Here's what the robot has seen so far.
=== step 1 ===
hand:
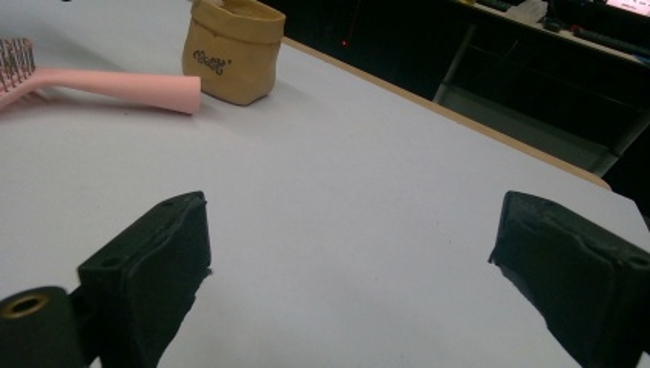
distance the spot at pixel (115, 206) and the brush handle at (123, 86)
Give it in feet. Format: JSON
{"estimate_ft": 0.4}
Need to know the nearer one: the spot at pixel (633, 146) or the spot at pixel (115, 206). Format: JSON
{"estimate": "spot at pixel (115, 206)"}
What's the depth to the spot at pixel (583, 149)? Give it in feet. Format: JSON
{"estimate_ft": 4.7}
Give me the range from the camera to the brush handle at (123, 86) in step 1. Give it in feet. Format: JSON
{"estimate_ft": 0.8}
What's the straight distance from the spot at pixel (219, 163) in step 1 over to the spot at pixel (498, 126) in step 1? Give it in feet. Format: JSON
{"estimate_ft": 5.4}
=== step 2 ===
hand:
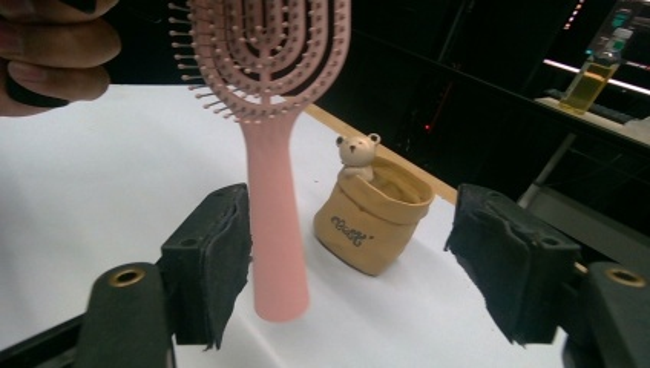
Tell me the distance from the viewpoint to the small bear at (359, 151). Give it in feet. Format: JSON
{"estimate_ft": 0.8}
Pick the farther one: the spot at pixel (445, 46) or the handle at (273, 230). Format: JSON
{"estimate": "spot at pixel (445, 46)"}
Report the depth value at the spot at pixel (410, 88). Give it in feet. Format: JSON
{"estimate_ft": 5.4}
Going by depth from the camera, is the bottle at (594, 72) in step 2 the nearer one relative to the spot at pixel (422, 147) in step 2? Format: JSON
{"estimate": true}
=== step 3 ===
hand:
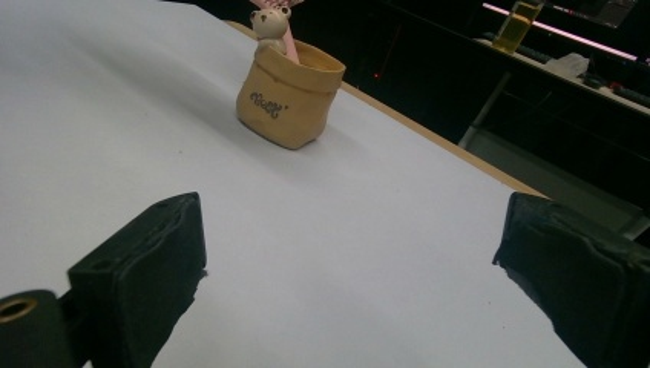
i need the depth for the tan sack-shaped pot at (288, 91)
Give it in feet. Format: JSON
{"estimate_ft": 0.9}
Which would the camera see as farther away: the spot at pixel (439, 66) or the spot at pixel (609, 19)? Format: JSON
{"estimate": "spot at pixel (439, 66)"}
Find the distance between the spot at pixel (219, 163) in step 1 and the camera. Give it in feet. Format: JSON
{"estimate_ft": 0.7}
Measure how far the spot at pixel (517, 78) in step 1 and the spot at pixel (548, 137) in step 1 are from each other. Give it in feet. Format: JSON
{"estimate_ft": 1.0}
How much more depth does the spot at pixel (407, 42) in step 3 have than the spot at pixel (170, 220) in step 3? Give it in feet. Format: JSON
{"estimate_ft": 5.4}
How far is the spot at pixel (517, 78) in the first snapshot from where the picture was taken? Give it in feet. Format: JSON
{"estimate_ft": 4.8}
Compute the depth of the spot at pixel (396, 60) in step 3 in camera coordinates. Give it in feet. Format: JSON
{"estimate_ft": 5.8}
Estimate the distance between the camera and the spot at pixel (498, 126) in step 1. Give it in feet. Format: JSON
{"estimate_ft": 5.2}
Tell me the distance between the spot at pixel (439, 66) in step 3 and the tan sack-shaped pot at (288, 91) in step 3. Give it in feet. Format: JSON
{"estimate_ft": 5.1}
